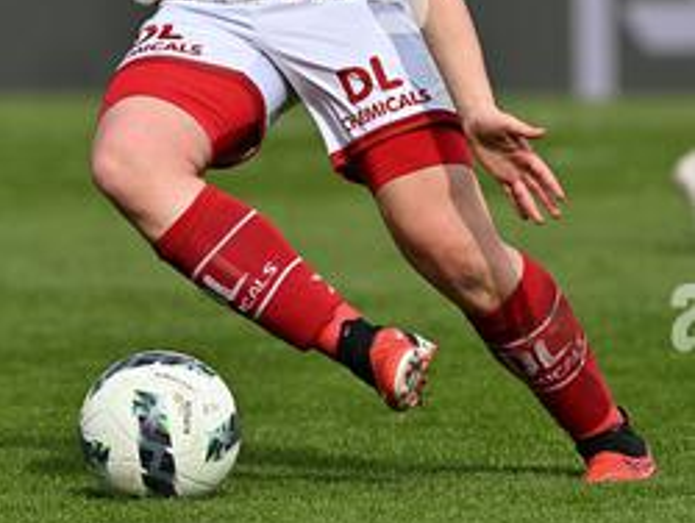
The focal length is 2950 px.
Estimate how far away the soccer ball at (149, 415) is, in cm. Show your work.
Edge pixels: (78, 424), (239, 424)
Actual size ≈ 32.7 cm
Size in the image = 239 - 78 = 161 px
Distance = focal length · actual size / size in the image = 2950 · 32.7 / 161 = 599.2 cm
